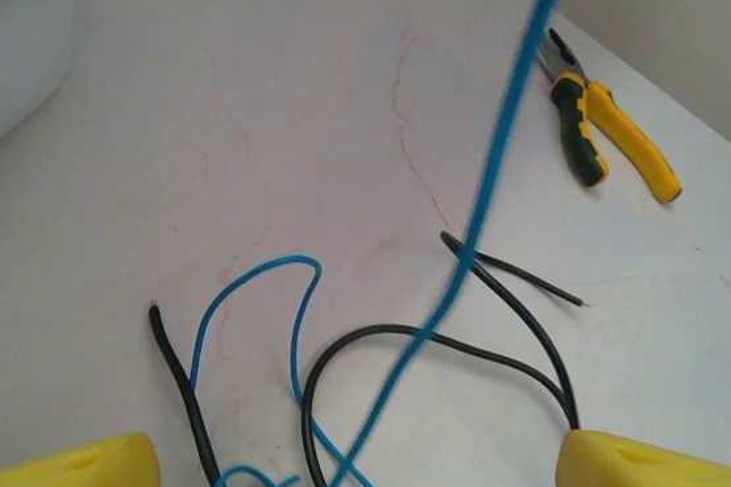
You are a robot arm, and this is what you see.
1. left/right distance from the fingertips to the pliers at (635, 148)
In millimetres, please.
176 mm right
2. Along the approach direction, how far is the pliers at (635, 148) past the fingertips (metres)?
0.254 m
